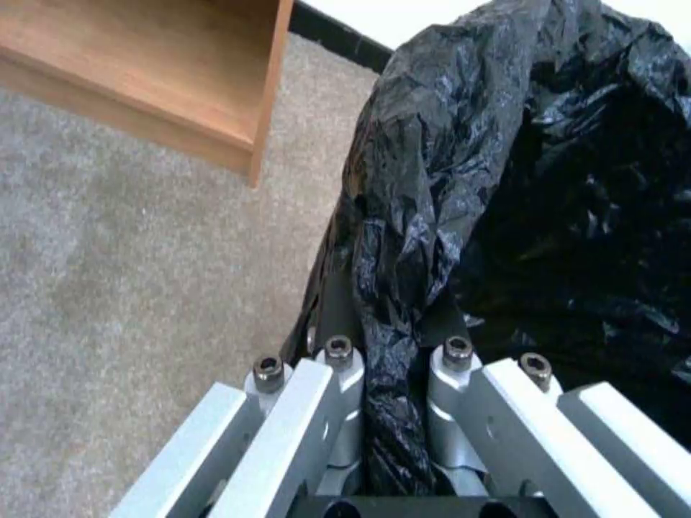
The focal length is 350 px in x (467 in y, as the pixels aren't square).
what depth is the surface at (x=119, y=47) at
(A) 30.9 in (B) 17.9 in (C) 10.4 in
B
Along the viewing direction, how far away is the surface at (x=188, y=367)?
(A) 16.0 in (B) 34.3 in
A
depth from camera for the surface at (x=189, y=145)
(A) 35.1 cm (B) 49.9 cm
B
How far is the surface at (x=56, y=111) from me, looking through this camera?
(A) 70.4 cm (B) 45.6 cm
B
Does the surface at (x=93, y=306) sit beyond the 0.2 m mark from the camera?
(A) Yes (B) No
A
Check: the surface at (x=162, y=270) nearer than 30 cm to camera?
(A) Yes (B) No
B
